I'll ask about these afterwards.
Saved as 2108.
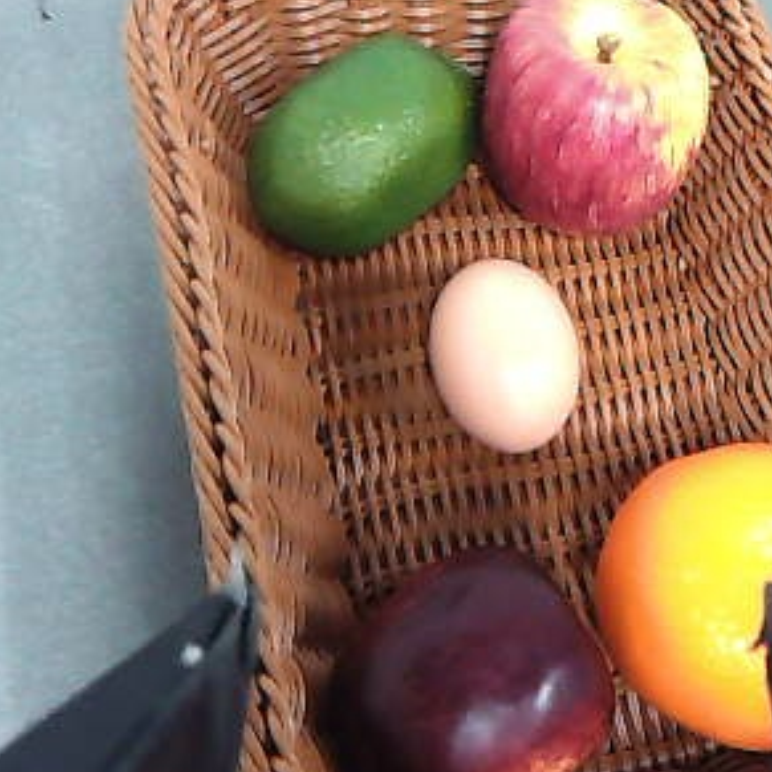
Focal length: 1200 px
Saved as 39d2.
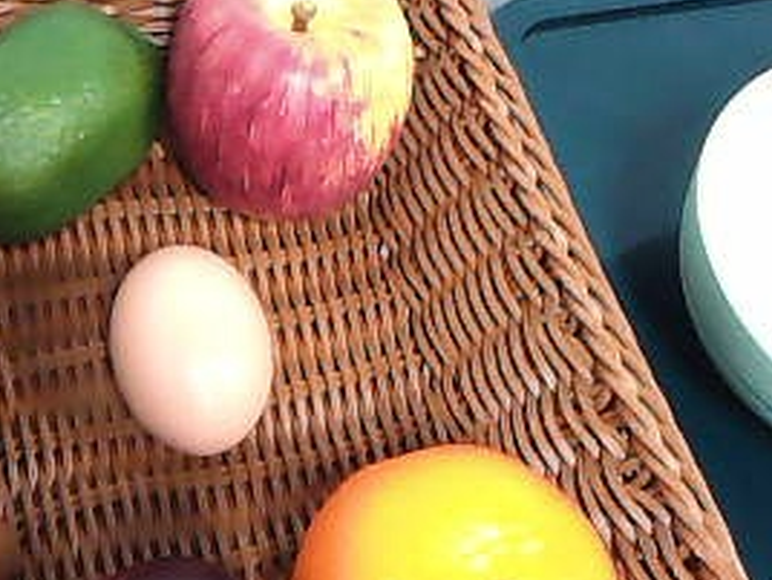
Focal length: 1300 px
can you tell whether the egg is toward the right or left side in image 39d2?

left

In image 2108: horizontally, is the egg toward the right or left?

right

